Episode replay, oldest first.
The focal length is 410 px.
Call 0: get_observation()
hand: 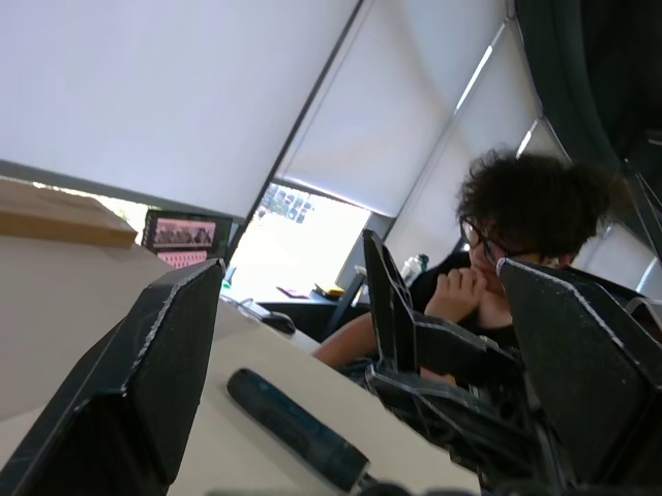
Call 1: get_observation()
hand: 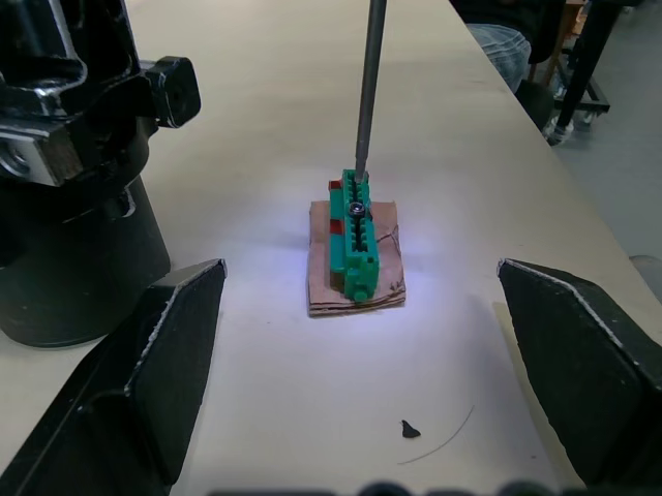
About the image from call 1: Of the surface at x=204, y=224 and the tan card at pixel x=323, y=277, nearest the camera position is the tan card at pixel x=323, y=277.
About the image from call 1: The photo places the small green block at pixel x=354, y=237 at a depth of 0.11 metres.
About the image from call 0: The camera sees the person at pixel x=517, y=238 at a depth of 0.67 metres.
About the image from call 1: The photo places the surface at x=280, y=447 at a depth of 0.09 metres.
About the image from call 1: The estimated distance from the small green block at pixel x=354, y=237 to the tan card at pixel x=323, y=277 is 0.02 metres.
